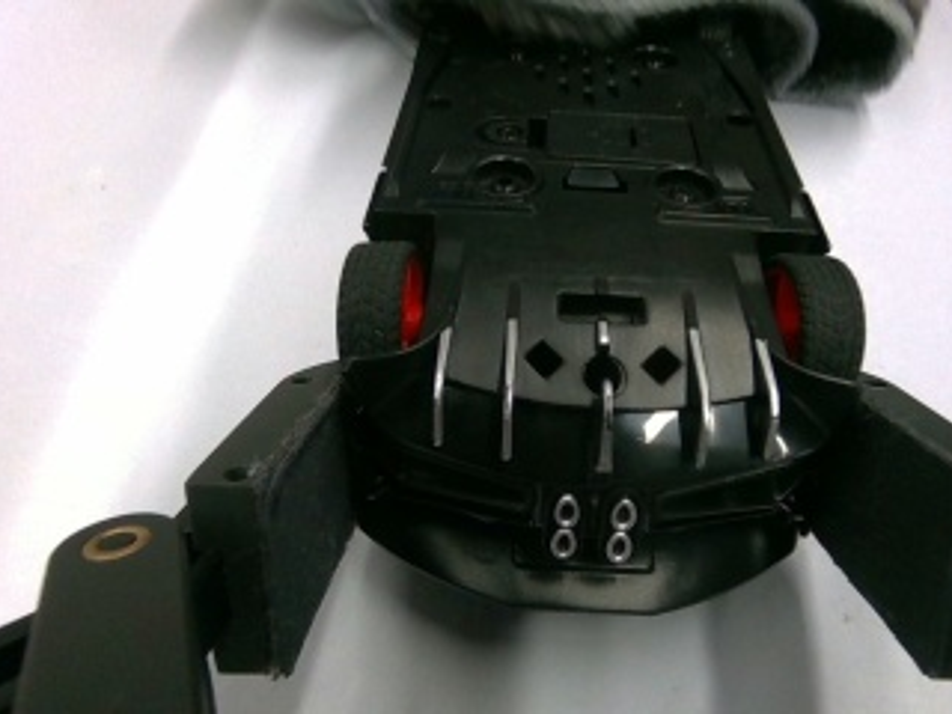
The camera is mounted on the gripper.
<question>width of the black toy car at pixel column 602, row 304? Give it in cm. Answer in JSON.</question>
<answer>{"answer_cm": 6.2}</answer>
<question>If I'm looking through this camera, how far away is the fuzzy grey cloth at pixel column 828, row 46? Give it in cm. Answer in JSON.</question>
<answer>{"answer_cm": 15.6}</answer>
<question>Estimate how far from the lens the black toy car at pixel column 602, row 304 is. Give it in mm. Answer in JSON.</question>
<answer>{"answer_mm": 78}</answer>
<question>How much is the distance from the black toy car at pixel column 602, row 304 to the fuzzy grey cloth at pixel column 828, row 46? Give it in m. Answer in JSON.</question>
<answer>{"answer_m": 0.123}</answer>
